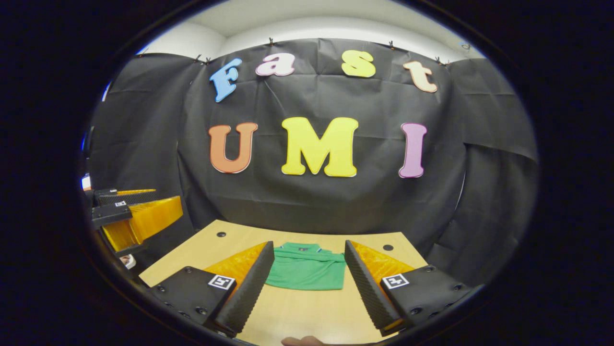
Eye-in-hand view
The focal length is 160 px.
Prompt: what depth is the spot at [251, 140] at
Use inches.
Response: 29.0 inches

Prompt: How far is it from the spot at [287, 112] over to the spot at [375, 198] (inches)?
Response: 25.6 inches

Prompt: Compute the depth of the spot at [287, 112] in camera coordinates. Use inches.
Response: 27.6 inches

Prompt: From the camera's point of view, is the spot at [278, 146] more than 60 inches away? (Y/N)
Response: N

